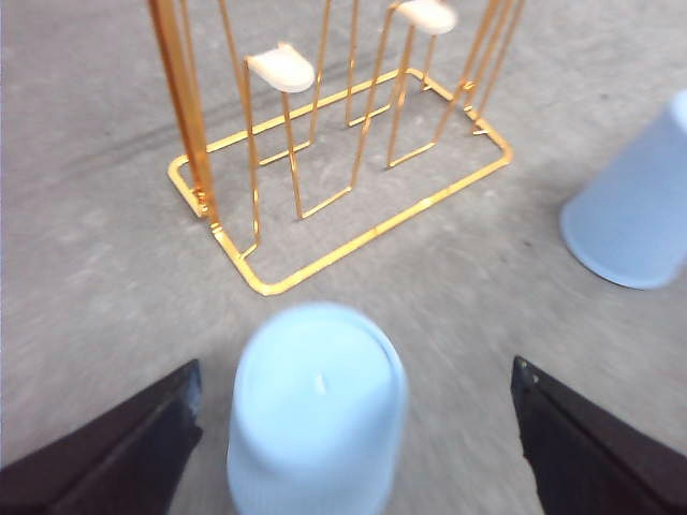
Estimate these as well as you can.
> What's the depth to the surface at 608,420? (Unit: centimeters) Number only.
9.2
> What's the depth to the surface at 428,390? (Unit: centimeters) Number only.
28.1
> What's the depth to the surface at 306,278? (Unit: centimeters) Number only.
31.2
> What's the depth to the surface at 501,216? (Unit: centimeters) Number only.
35.6
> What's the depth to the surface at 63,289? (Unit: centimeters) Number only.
29.3
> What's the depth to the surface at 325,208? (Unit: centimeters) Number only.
34.4
